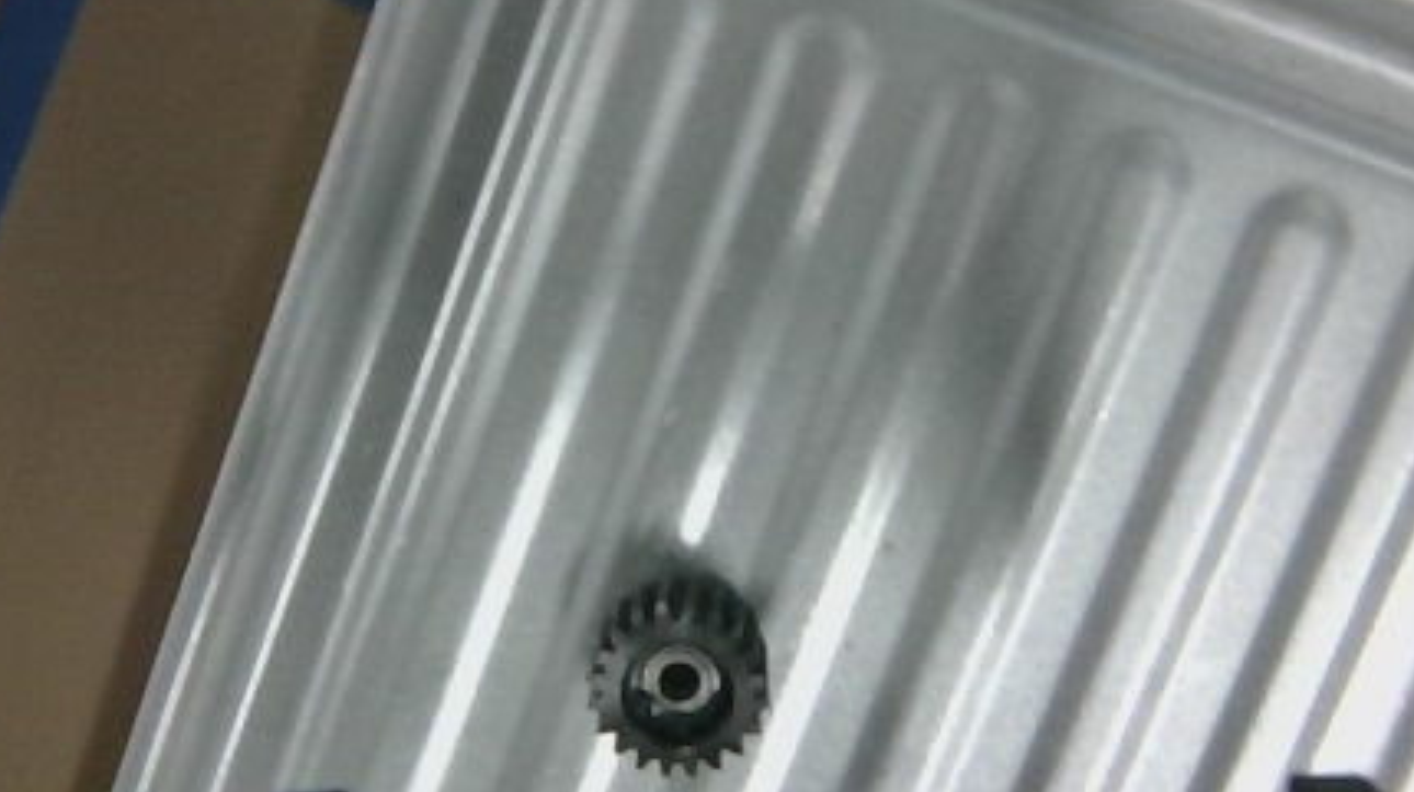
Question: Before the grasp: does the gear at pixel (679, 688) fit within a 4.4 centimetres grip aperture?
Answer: yes

